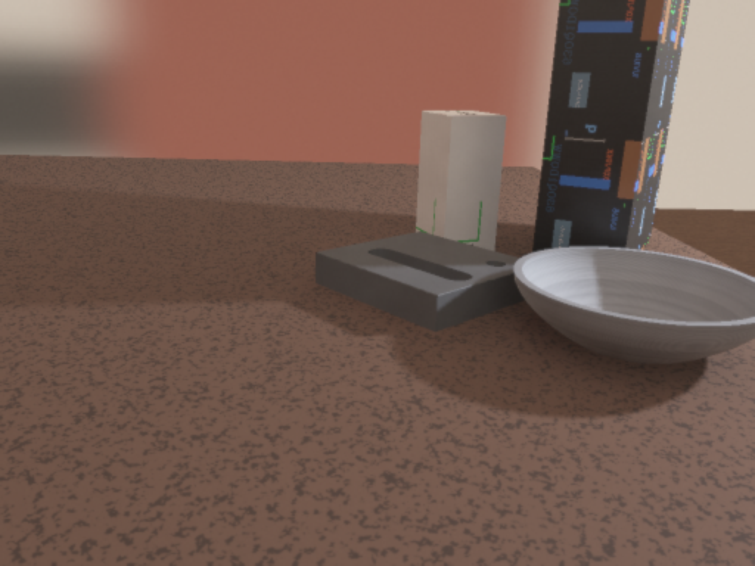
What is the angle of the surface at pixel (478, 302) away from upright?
0°
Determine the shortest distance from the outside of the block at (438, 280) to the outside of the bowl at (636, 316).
10 millimeters
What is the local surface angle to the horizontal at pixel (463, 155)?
90°
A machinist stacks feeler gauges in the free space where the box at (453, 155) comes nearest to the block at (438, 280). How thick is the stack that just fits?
5 millimeters
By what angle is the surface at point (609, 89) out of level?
90°
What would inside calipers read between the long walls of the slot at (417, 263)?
19 millimeters
